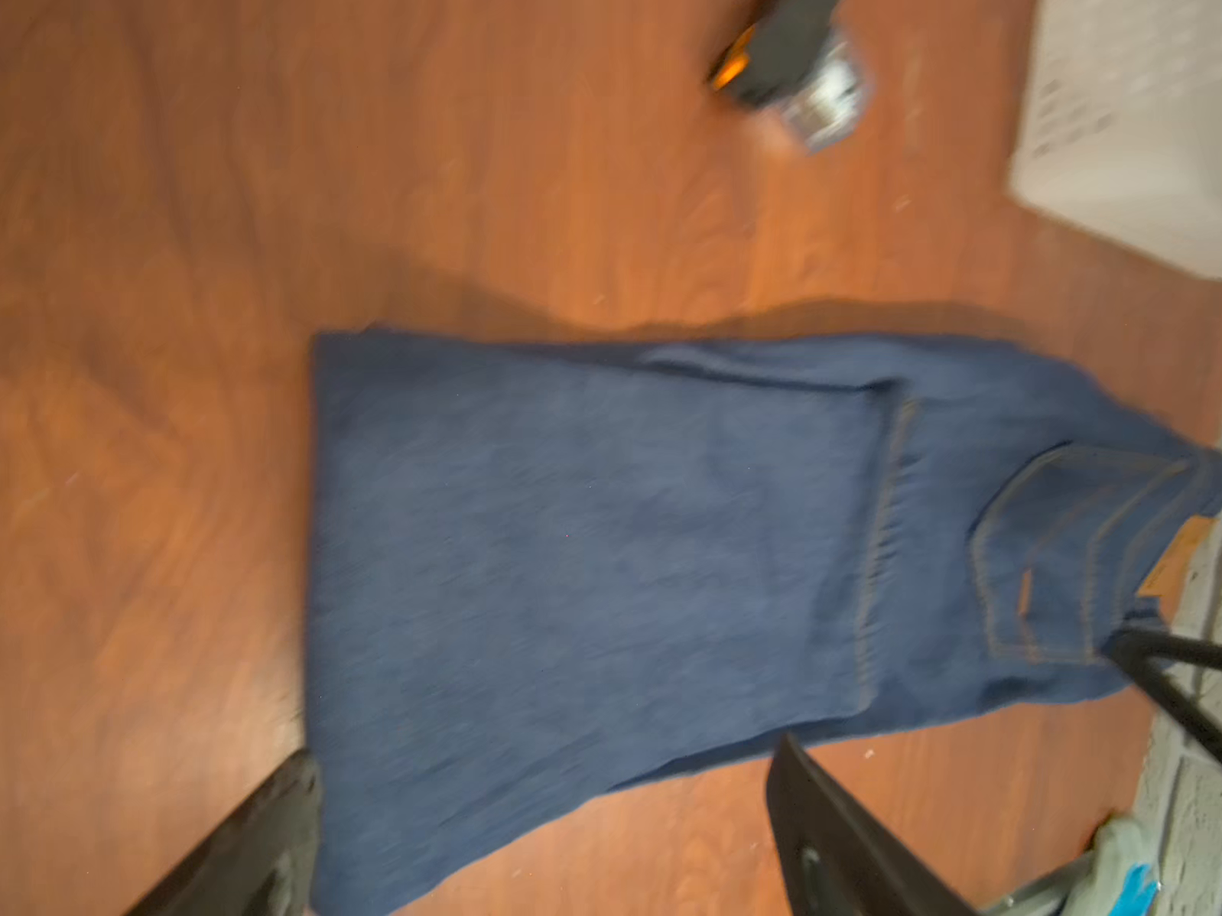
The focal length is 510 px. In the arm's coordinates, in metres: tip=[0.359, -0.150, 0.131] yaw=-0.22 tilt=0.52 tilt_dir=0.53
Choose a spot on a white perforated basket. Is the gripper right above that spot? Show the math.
White perforated basket: at (1153, 153)
Spot straight below the gripper: (436, 592)
Gap right in the image ≈ 0.350 m
Gap up in the image ≈ 0.179 m
Image right, in the arm's axes = (cos(yaw), sin(yaw)) = (cos(-0.22), sin(-0.22)) = (0.976, -0.218)
Image up, in the arm's axes = (-sin(yaw), cos(yaw)) = (0.218, 0.976)
Move = gap right × image right + gap up × image up = 0.350 × (0.976, -0.218) + 0.179 × (0.218, 0.976) = (0.381, 0.098) m
Goal = tip + move = (0.359, -0.150) + (0.381, 0.098) = (0.740, -0.052) m
Distance to move = √(0.381² + 0.098²) = 0.393 m
Lined up (within 0.02 m)? 0.393 ≥ 0.02, so no
